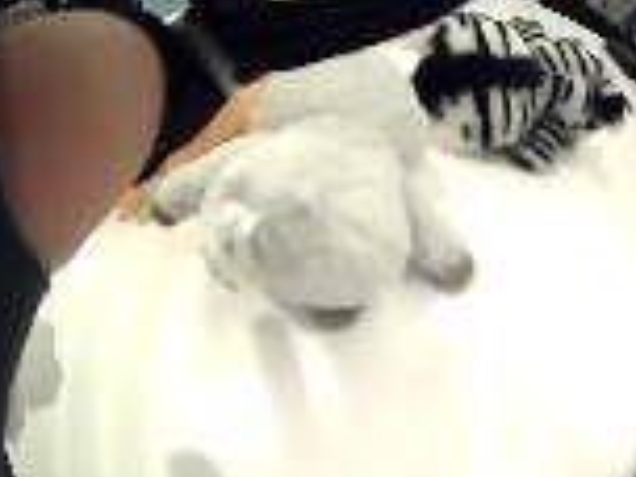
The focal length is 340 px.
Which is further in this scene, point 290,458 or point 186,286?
point 186,286

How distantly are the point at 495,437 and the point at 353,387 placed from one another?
2.82 inches

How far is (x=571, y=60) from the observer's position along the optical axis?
6.87 inches

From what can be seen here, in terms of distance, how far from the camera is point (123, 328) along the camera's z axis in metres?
0.170

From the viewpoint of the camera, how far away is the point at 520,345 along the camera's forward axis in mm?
146

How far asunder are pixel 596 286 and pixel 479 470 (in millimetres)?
139

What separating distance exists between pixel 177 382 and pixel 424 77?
22.2 cm

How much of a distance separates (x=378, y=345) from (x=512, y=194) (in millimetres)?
139

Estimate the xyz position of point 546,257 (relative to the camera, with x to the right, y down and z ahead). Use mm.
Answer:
(135, 5, 176)

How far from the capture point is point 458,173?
0.701 feet

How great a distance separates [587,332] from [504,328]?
5.8 cm

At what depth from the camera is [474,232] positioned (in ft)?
0.611

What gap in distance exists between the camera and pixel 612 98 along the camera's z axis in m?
0.163

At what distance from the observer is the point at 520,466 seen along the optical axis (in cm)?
11.2

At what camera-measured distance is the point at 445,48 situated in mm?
185

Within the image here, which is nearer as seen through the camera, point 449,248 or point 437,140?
point 449,248

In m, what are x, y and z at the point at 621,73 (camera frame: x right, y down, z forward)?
(0.457, -0.329, 0.385)

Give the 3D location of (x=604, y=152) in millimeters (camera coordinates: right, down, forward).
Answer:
(254, -102, 242)

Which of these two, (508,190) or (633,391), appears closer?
(633,391)

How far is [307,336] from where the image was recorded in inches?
6.21

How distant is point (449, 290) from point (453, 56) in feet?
0.466
